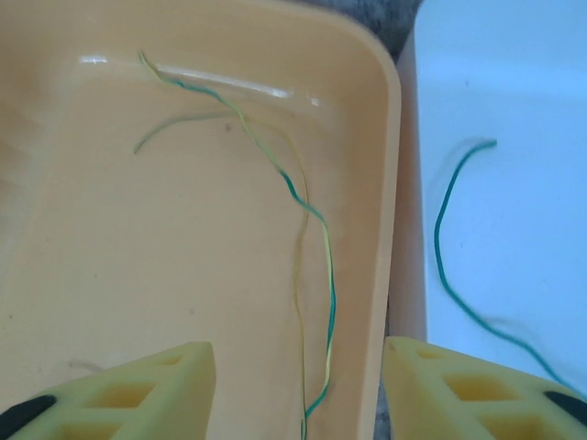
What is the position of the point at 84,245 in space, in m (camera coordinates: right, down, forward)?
(-0.136, 0.016, 0.230)

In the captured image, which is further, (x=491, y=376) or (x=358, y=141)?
(x=358, y=141)

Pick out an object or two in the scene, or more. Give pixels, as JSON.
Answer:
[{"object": "thin green cable", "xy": [437, 247]}, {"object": "yellow-green cables", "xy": [317, 214]}]

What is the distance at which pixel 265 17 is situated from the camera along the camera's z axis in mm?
215

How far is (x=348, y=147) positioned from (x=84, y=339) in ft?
0.684

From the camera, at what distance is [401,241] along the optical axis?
200 millimetres

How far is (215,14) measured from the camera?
0.218 m

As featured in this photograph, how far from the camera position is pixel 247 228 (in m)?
0.243

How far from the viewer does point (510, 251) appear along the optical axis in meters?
0.259

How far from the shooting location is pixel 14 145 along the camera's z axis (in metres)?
0.231

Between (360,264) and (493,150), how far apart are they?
0.168 meters

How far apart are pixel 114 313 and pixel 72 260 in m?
0.043

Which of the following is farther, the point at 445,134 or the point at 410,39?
the point at 445,134

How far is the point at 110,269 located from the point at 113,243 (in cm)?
1.7

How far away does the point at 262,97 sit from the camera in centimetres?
26.2

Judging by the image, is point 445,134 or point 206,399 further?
point 445,134

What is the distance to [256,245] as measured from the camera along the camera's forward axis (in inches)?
9.47

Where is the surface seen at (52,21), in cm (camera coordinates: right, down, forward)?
(-15.4, -12.7, 22.6)
